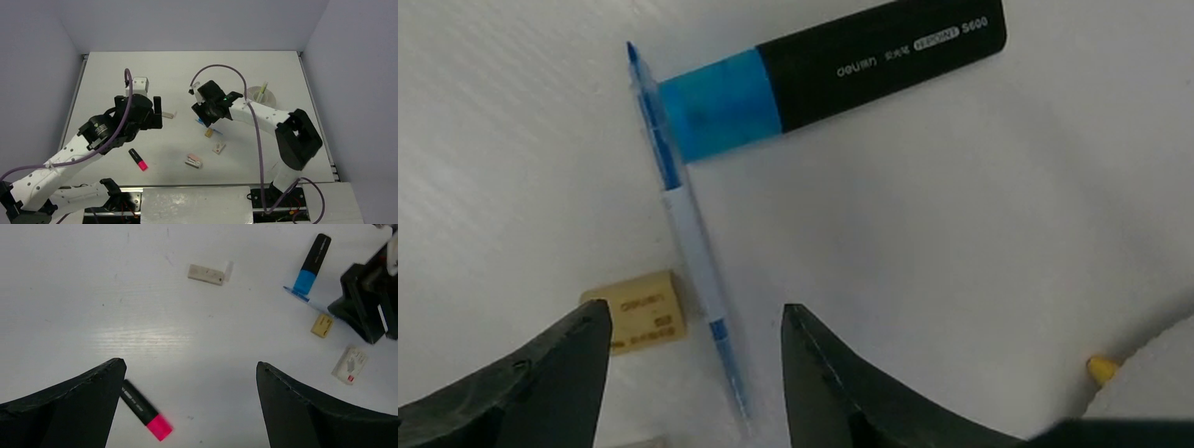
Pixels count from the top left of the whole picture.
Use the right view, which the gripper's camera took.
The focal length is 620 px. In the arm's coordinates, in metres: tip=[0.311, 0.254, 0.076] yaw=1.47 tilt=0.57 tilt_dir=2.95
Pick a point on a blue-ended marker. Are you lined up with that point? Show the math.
Blue-ended marker: at (843, 71)
Going straight down, the gripper lands at: (690, 241)
Offset right in the image ≈ 0.046 m
Offset up in the image ≈ 0.055 m
Image right, in the arm's axes = (cos(yaw), sin(yaw)) = (cos(1.47), sin(1.47)) = (0.101, 0.995)
Image up, in the arm's axes = (-sin(yaw), cos(yaw)) = (-0.995, 0.101)
Move = offset right × image right + offset up × image up = 0.046 × (0.101, 0.995) + 0.055 × (-0.995, 0.101) = (-0.050, 0.051) m
Goal = tip + move = (0.311, 0.254) + (-0.050, 0.051) = (0.261, 0.305) m
Length of the move = √((-0.050)² + 0.051²) = 0.071 m
Lined up (within 0.02 m)? 0.071 ≥ 0.02, so no
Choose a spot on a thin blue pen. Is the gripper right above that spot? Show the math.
Thin blue pen: at (686, 224)
Going straight down, the gripper lands at: (690, 241)
Offset right in the image ≈ -0.001 m
Offset up in the image ≈ 0.005 m
Image right, in the arm's axes = (cos(yaw), sin(yaw)) = (cos(1.47), sin(1.47)) = (0.101, 0.995)
Image up, in the arm's axes = (-sin(yaw), cos(yaw)) = (-0.995, 0.101)
Move = offset right × image right + offset up × image up = -0.001 × (0.101, 0.995) + 0.005 × (-0.995, 0.101) = (-0.005, 0.000) m
Goal = tip + move = (0.311, 0.254) + (-0.005, 0.000) = (0.306, 0.254) m
Length of the move = √((-0.005)² + 0.000²) = 0.005 m
Lined up (within 0.02 m)? 0.005 < 0.02, so yes
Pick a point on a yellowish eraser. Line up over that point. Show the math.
Yellowish eraser: at (635, 313)
Going straight down, the gripper lands at: (690, 241)
Offset right in the image ≈ -0.018 m
Offset up in the image ≈ -0.023 m
Image right, in the arm's axes = (cos(yaw), sin(yaw)) = (cos(1.47), sin(1.47)) = (0.101, 0.995)
Image up, in the arm's axes = (-sin(yaw), cos(yaw)) = (-0.995, 0.101)
Move = offset right × image right + offset up × image up = -0.018 × (0.101, 0.995) + (-0.023) × (-0.995, 0.101) = (0.021, -0.020) m
Goal = tip + move = (0.311, 0.254) + (0.021, -0.020) = (0.332, 0.234) m
Length of the move = √(0.021² + (-0.020)²) = 0.029 m
Lined up to begin with (within 0.02 m)? 0.029 ≥ 0.02, so no
